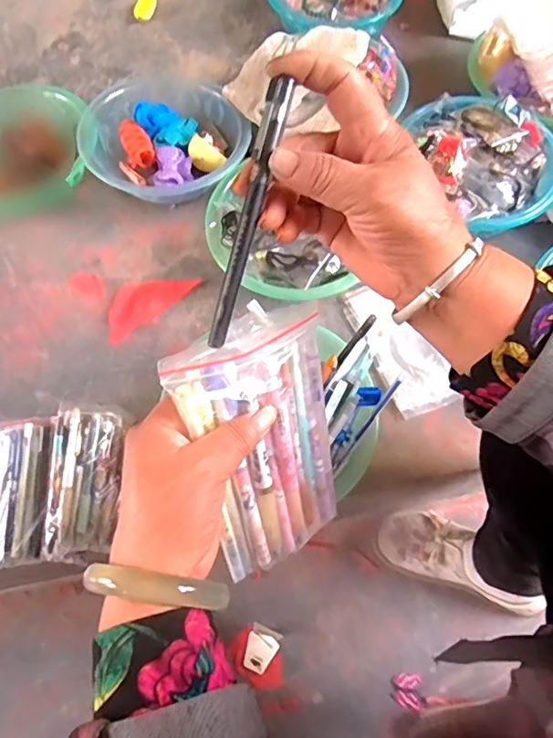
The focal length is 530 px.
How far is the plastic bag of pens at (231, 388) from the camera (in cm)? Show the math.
Edge pixels: (230, 323), (309, 540)
Physical size across the view: about 14.7 cm
Apparent size = sqrt((309 - 230)^2 + (540 - 323)^2) = 231 px
Depth = focal length * physical size / apparent size = 530 * 14.7 / 231 = 33.7 cm
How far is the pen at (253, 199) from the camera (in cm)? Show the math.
Edge pixels: (283, 76), (217, 348)
Physical size across the view: about 14.6 cm
Apparent size = sqrt((283 - 217)^2 + (348 - 76)^2) = 280 px
Depth = focal length * physical size / apparent size = 530 * 14.6 / 280 = 27.6 cm
